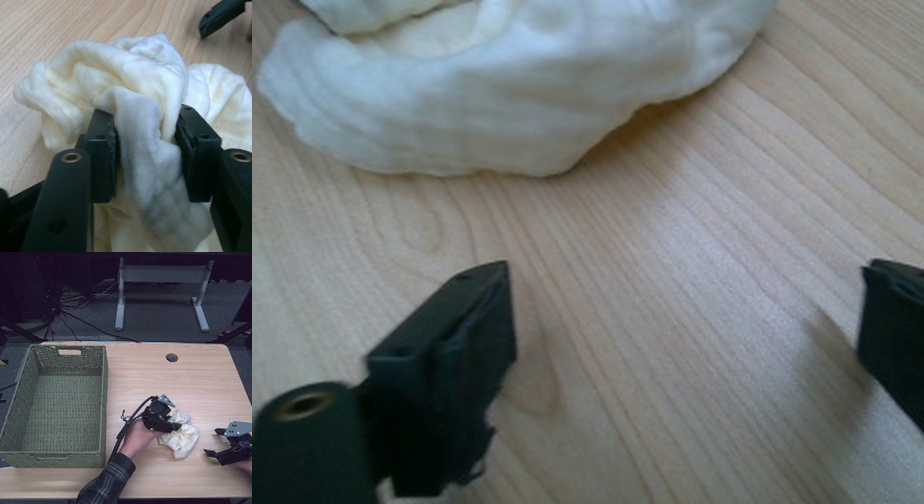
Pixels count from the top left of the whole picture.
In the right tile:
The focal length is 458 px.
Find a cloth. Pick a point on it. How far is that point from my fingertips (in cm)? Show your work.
Where the fingertips would meet: pixel (681, 278), depth ~ 11.2 cm
Cloth: pixel (517, 95), depth ~ 10.1 cm
Forward = object depth - fingertip depth = 10.1 - 11.2 = -1.1 cm
Right of the fingertips ~ -3.7 cm
Down from the fingertips ~ -4.1 cm
Straight-line distance = sqrt(forward**2 + right**2 + down**2) = sqrt((-1.1)**2 + (-3.7)**2 + (-4.1)**2) = 5.6 cm
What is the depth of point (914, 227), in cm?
11.8
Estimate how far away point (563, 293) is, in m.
0.108
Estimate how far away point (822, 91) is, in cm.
13.9
